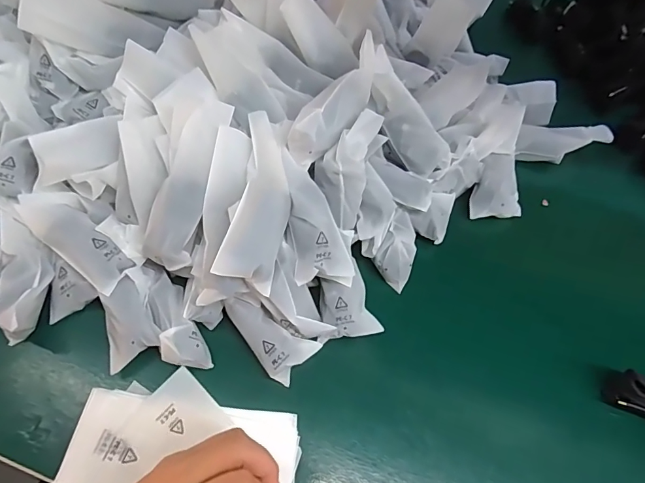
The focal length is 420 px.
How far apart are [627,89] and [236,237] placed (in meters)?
0.554

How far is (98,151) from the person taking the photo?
375 millimetres

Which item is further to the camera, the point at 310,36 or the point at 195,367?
the point at 310,36

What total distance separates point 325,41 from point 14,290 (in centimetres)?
36.8

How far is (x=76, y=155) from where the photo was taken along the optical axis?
0.363 m

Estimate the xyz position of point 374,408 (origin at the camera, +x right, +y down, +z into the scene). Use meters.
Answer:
(0.045, 0.149, 0.378)

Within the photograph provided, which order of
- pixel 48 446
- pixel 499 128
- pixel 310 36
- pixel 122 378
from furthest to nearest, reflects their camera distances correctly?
1. pixel 499 128
2. pixel 310 36
3. pixel 122 378
4. pixel 48 446

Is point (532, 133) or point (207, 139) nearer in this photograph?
point (207, 139)

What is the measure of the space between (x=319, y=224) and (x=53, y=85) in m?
0.303

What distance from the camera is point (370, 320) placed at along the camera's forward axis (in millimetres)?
390

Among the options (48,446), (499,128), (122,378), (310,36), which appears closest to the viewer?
(48,446)

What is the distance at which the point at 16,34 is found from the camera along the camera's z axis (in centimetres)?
42.8

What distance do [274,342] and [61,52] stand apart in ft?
1.135

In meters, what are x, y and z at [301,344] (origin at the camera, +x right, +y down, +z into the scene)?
(-0.019, 0.090, 0.369)

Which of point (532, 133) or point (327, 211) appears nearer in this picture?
point (327, 211)

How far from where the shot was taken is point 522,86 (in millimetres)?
539

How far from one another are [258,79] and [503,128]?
28.0 centimetres

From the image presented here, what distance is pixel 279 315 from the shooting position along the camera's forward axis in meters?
0.365

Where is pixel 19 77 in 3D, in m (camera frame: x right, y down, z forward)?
(-0.290, -0.157, 0.397)

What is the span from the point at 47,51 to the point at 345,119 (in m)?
0.295

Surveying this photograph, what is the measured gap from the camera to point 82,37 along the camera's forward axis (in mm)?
405

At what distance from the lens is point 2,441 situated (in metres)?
0.339

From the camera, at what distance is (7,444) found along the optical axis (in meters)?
0.338
